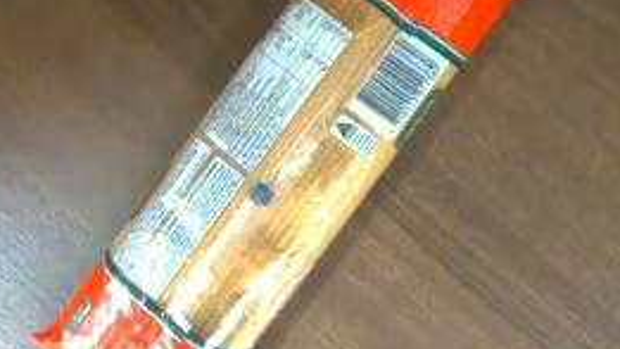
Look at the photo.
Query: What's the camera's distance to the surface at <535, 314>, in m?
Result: 0.371
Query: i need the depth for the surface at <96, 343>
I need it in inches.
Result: 15.3
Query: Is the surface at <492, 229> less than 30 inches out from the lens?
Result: Yes.
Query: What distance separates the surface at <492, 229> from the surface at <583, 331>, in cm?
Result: 6.4
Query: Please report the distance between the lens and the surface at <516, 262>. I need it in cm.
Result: 37.1
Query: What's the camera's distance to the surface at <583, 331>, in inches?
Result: 14.4
